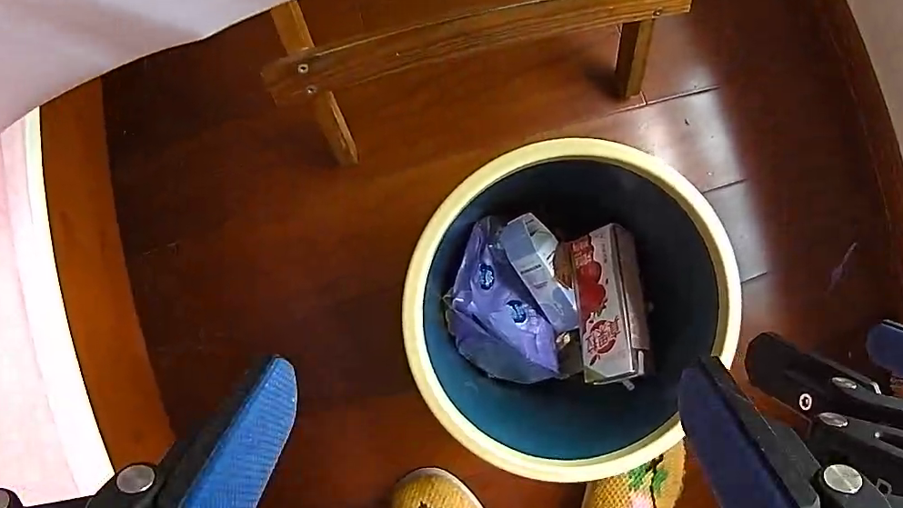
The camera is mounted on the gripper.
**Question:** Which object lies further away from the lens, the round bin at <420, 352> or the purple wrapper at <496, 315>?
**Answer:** The purple wrapper.

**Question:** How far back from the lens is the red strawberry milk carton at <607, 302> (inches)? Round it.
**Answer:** 20 inches.

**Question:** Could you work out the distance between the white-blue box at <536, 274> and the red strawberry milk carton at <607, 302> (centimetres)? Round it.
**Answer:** 7 centimetres.

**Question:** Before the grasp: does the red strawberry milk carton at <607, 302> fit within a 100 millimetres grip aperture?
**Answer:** Yep.

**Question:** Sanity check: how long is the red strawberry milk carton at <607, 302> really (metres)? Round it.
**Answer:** 0.15 metres.

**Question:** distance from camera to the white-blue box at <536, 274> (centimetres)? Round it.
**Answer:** 53 centimetres.

